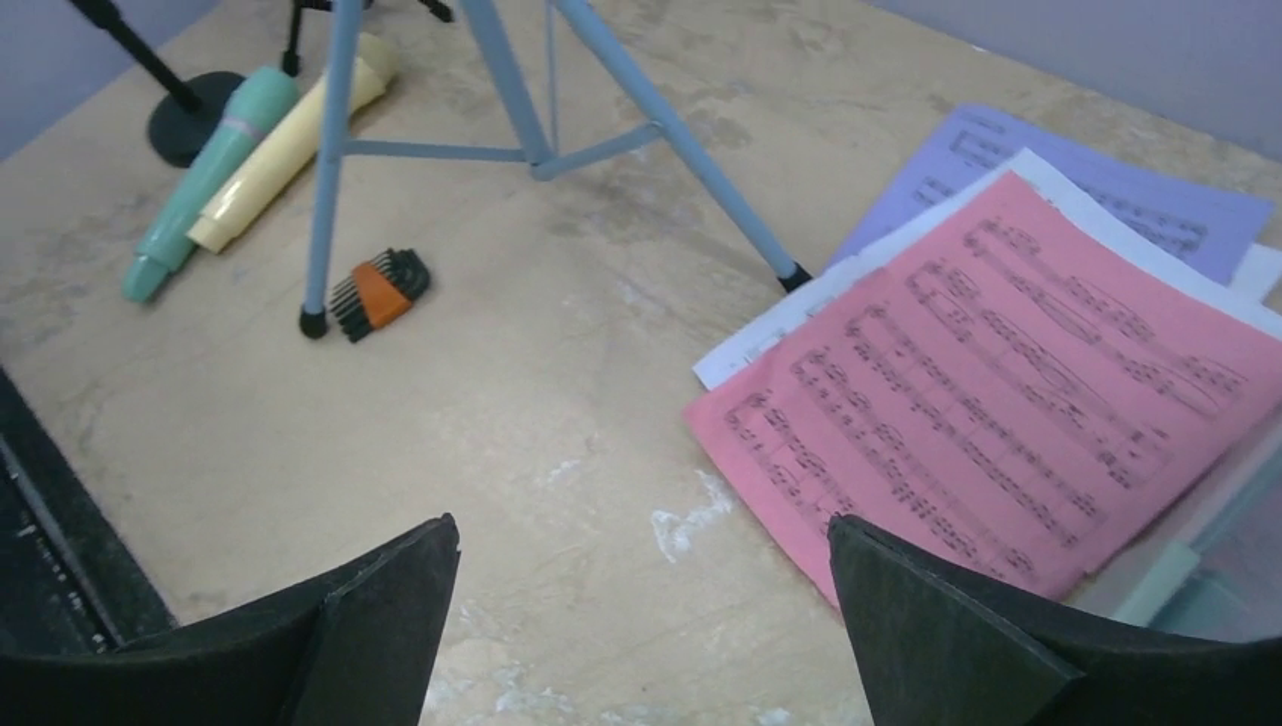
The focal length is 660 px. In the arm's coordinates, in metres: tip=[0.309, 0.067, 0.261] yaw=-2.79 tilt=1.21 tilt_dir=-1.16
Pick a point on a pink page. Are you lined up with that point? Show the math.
Pink page: pixel (1012, 394)
Spot straight below the gripper: (709, 637)
Error right in the image ~ 0.192 m
Error up in the image ~ 0.132 m
Image right, in the arm's axes = (cos(yaw), sin(yaw)) = (cos(-2.79), sin(-2.79)) = (-0.939, -0.344)
Image up, in the arm's axes = (-sin(yaw), cos(yaw)) = (0.344, -0.939)
Move = error right * image right + error up * image up = 0.192 * (-0.939, -0.344) + 0.132 * (0.344, -0.939) = (-0.135, -0.190) m
New position = tip + move = (0.309, 0.067) + (-0.135, -0.190) = (0.174, -0.123) m
Length of the move = sqrt((-0.135)**2 + (-0.190)**2) = 0.233 m
Lined up (within 0.02 m)? 0.233 >= 0.02, so no
